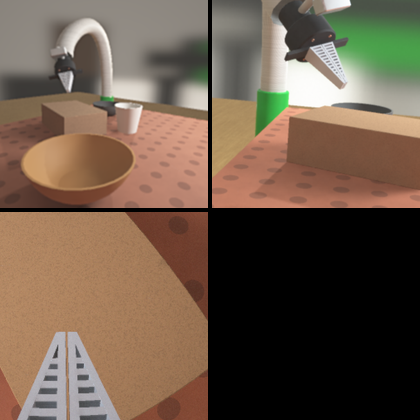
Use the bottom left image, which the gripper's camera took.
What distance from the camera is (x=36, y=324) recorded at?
15.8 cm

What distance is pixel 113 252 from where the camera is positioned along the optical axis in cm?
16.1

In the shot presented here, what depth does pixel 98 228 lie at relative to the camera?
0.541 feet

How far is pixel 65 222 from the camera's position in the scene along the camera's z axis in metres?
0.17

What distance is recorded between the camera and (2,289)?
165mm

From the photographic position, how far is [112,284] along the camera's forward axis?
0.16 meters
